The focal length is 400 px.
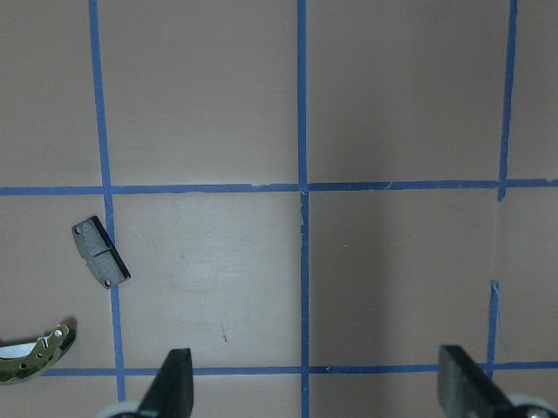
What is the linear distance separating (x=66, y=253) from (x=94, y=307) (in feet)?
0.253

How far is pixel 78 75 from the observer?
0.477 meters

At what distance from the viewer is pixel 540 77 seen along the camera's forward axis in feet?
1.563

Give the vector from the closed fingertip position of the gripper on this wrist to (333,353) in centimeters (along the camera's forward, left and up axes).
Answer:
(36.4, -5.5, -12.9)

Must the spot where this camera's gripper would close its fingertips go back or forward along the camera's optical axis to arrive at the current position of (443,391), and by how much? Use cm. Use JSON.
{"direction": "back", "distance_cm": 1.9}

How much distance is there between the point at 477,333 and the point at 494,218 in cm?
15.1

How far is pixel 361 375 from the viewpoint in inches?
20.81

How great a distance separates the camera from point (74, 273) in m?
0.510

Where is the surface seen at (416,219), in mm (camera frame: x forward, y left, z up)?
(500, -167, -11)

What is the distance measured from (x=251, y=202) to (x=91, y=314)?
253mm

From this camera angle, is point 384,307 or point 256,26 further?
point 384,307

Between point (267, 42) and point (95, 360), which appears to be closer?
point (267, 42)

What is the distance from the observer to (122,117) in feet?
1.586

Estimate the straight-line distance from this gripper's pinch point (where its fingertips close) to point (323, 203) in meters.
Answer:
0.346

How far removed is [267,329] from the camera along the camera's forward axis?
0.520 metres

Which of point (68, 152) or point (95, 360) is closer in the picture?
point (68, 152)

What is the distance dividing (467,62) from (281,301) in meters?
0.366

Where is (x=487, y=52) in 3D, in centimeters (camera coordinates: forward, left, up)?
(47.2, -24.2, 18.5)

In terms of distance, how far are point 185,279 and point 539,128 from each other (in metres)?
0.471

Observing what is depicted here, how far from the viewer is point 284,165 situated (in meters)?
0.491

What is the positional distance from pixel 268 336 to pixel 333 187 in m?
0.209

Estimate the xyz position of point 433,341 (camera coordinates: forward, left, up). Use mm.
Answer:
(522, -197, -170)

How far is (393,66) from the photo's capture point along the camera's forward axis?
47.5 cm

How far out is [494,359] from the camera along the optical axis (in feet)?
1.724

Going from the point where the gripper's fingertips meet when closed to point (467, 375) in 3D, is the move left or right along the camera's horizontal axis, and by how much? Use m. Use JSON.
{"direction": "right", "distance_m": 0.044}
